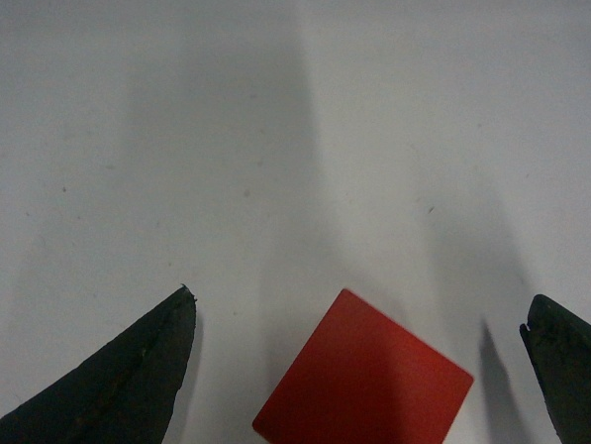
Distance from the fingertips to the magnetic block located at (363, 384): 2.1 cm.
